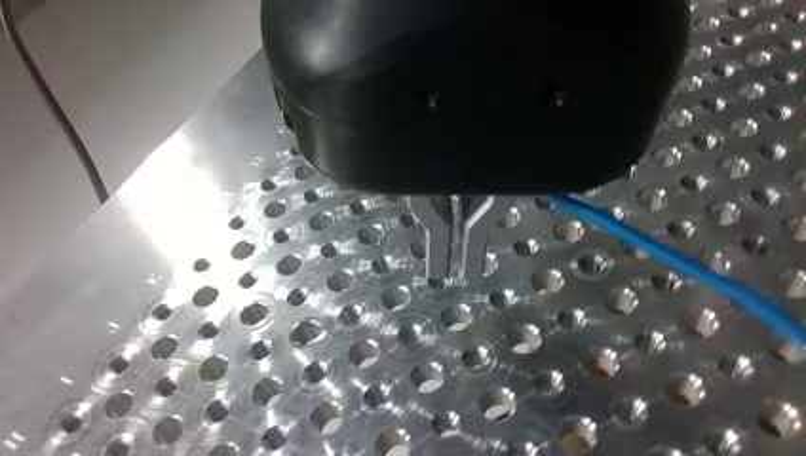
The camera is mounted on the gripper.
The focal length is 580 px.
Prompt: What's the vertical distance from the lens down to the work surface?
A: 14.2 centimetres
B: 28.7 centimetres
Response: A

